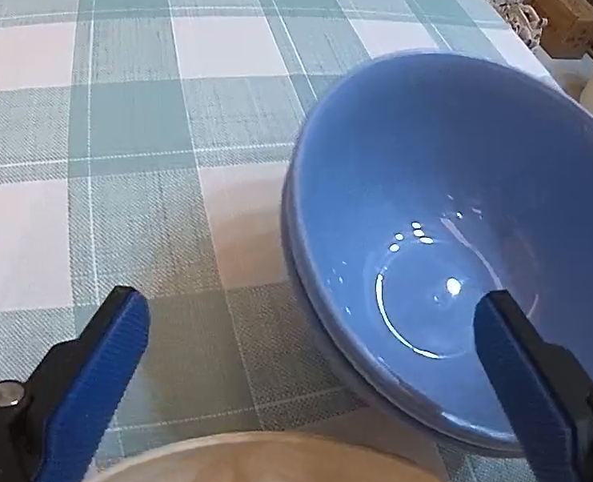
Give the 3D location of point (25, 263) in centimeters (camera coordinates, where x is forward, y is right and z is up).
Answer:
(25.7, -15.8, -1.9)

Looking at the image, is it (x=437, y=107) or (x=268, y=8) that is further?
(x=268, y=8)

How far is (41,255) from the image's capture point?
0.263 m

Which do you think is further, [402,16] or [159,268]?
[402,16]

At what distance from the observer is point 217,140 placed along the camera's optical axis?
1.119 feet

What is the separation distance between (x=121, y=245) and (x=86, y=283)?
1.26 inches

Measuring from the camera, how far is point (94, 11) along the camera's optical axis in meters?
0.386

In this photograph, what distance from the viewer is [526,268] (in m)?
0.285

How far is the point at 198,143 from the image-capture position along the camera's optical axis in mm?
336

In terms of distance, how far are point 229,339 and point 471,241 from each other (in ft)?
0.524

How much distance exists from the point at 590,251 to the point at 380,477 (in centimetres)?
17.4

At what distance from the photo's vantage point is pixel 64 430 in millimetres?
71

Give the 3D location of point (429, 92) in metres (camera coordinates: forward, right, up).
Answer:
(0.258, 0.074, 0.081)

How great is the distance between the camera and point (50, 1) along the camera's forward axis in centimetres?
38.1

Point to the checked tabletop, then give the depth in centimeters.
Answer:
(4,156), 28.9 centimeters

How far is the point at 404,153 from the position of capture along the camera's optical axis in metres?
0.270

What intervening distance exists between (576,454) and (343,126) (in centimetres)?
19.1

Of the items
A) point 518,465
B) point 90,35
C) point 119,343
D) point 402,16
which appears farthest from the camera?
point 402,16
